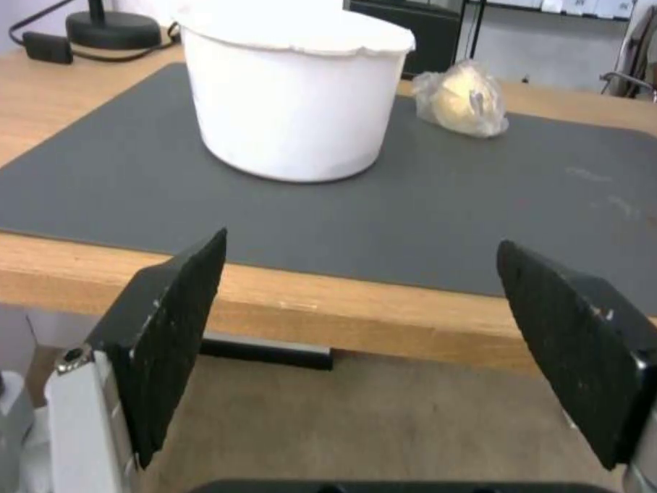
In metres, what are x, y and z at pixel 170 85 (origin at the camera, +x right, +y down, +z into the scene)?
(-0.219, -0.167, 0.487)

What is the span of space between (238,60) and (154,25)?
1.584 feet

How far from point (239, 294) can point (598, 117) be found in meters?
0.710

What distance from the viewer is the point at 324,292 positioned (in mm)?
232

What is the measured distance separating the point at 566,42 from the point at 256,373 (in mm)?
3124

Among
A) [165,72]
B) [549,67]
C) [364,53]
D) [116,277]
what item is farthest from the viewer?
[549,67]

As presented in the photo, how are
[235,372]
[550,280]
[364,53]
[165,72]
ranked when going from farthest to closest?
1. [235,372]
2. [165,72]
3. [364,53]
4. [550,280]

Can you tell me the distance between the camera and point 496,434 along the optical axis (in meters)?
1.105

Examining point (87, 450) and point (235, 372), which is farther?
point (235, 372)

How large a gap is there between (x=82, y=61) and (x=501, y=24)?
3044 millimetres

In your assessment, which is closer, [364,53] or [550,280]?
[550,280]

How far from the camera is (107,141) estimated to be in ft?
1.126

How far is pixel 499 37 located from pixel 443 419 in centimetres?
257.3

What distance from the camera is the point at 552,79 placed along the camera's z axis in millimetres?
2912

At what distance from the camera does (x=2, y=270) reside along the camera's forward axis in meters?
0.219

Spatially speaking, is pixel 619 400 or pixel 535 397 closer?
pixel 619 400

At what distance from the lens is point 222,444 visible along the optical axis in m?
1.002

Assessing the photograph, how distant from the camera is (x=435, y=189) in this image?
13.60 inches

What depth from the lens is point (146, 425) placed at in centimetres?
8.2

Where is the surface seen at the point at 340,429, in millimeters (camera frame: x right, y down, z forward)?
(37, 421, 1066)

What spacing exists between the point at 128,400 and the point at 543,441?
1.345m

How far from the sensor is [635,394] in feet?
0.240

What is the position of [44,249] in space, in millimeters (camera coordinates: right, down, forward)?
(-188, 2, 232)
